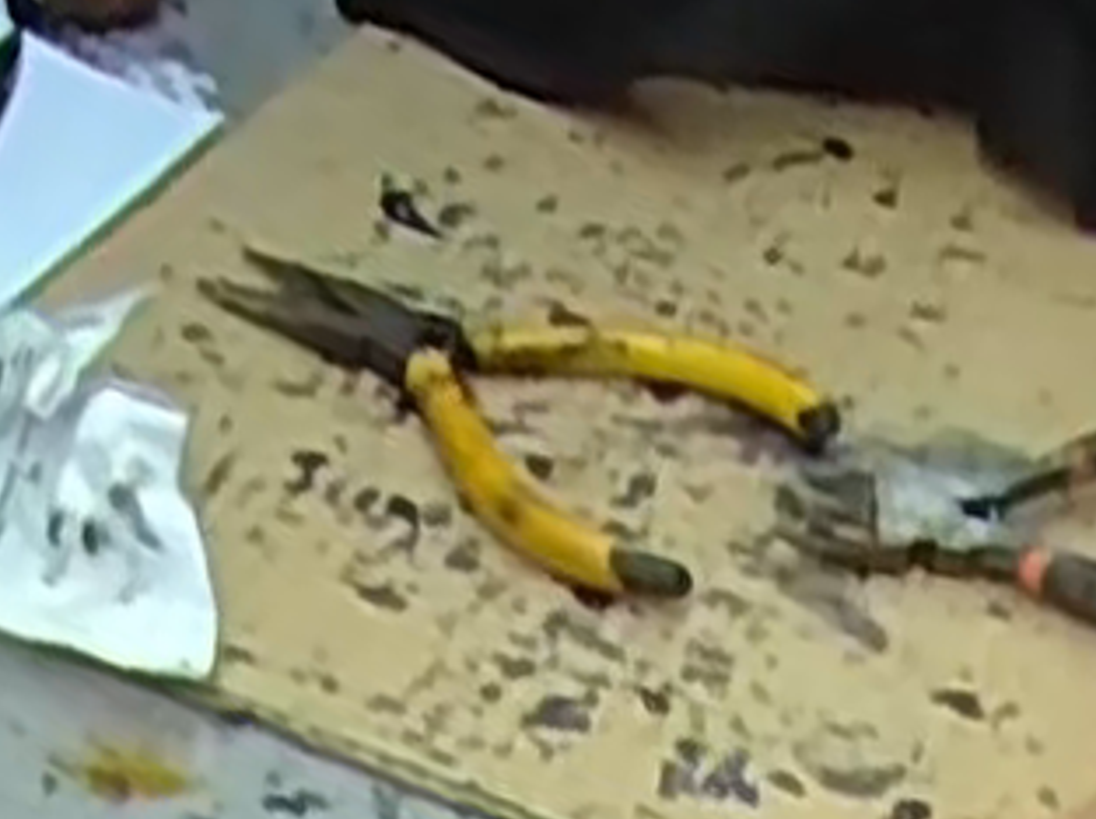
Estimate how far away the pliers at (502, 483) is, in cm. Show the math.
Edge pixels: (199, 291), (841, 417)
True size parallel to the image plane ≈ 12.6 cm
Size in pixels = √((841 − 199)² + (417 − 291)²) = 654 px
Focal length ≈ 2410 px
Distance = focal length × true size / size in pixels = 2410 × 12.6 / 654 = 46.4 cm
